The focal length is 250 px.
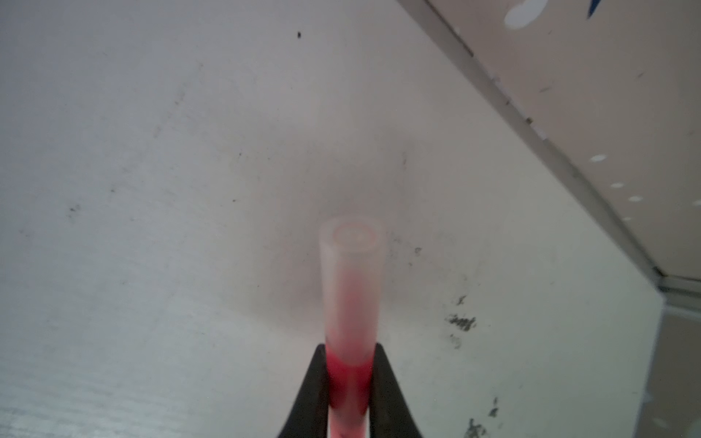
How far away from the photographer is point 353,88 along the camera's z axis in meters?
0.138

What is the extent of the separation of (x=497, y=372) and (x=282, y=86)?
244 millimetres

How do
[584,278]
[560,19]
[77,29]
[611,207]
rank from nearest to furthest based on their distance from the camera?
1. [77,29]
2. [560,19]
3. [584,278]
4. [611,207]

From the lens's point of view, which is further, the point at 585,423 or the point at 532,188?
the point at 585,423

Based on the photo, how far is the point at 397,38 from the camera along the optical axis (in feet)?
0.489

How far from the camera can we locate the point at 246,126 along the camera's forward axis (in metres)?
0.117

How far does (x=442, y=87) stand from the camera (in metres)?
0.165

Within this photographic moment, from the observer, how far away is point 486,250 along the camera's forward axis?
186 millimetres

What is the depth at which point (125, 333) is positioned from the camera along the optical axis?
100mm

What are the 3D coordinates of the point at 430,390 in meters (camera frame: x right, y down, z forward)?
(0.055, 0.112, 0.168)

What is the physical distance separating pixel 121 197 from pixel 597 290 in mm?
393

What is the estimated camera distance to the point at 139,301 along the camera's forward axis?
10.2 cm

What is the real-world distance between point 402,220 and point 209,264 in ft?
0.352

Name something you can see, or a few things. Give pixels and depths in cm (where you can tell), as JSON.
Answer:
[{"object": "neon pink pen", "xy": [349, 382], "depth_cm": 7.2}, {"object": "translucent whitish tube cap", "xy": [351, 273]}]

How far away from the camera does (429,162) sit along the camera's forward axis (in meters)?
0.162

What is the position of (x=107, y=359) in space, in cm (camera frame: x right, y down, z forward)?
(-9.7, 5.4, 9.8)

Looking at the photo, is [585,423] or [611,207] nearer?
[585,423]
